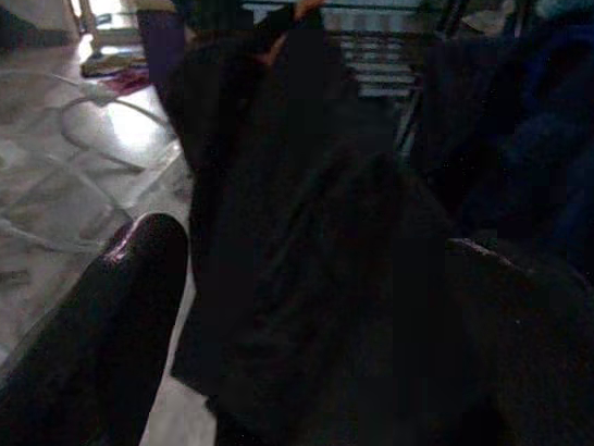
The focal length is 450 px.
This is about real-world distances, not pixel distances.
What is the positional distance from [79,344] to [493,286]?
0.235ft

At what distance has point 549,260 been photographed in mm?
77

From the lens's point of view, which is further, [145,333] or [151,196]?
[151,196]

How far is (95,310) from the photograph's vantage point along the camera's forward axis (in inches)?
2.47

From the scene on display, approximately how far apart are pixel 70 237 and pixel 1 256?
0.458 feet

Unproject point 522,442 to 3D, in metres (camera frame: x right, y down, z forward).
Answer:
(0.039, 0.037, 0.076)

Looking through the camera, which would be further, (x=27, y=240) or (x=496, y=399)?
(x=27, y=240)

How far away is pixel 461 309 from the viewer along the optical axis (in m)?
0.098

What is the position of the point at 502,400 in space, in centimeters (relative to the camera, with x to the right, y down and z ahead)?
(3.8, 3.3, 8.3)

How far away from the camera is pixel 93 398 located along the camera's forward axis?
0.191 ft

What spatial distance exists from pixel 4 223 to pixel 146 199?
32.2cm

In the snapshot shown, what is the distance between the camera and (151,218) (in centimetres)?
9.2

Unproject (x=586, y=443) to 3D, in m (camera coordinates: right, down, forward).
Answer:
(0.042, 0.032, 0.064)

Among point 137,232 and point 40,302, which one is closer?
point 137,232

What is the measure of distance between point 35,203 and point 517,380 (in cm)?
119.6

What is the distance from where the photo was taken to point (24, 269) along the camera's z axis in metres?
0.926

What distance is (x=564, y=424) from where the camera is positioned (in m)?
0.068

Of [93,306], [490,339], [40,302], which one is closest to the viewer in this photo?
[93,306]

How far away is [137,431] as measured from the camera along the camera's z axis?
0.241ft

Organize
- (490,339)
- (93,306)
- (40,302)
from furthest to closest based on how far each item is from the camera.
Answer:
1. (40,302)
2. (490,339)
3. (93,306)

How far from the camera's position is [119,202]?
3.079 feet

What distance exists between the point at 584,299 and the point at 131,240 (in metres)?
0.076
